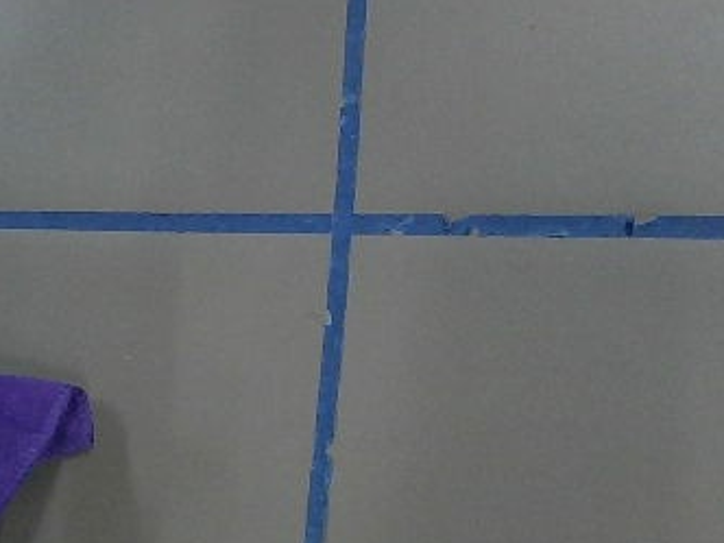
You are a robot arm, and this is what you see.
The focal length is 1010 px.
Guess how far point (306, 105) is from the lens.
Estimated at 49.1 cm.
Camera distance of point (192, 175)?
It's roughly 50.1 cm from the lens.
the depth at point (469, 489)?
Estimated at 43.4 cm.
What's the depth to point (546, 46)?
46.2 cm, roughly.
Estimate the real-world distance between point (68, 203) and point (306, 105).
About 13.7 cm.
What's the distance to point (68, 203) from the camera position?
I'd estimate 51.9 cm.
